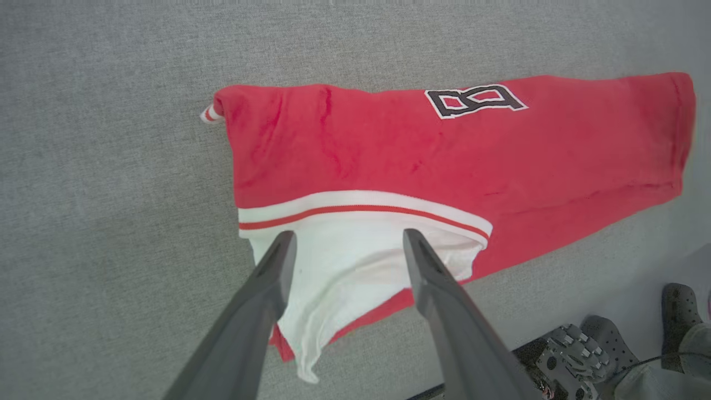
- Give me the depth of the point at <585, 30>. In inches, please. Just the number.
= 9.8
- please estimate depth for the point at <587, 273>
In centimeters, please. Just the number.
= 25.2
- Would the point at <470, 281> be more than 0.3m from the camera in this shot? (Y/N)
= N.
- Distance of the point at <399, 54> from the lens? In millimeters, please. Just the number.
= 195
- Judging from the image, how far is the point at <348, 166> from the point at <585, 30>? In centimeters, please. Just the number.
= 28.0
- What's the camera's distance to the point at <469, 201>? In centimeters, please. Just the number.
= 18.7
